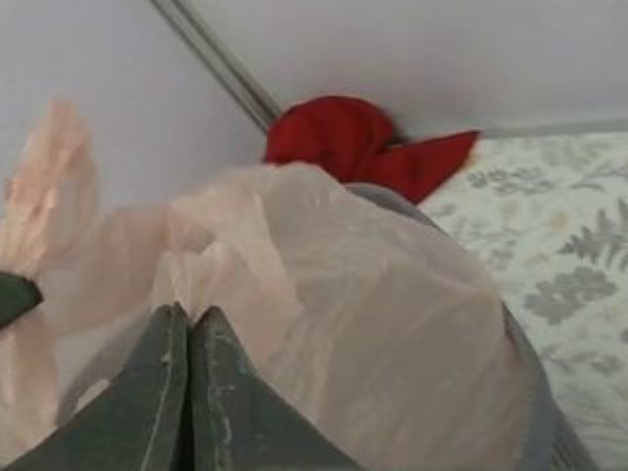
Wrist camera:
camera range to the spot at [18, 314] = 0.311 metres
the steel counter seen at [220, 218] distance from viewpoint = not visible
red cloth pixel = [364, 140]
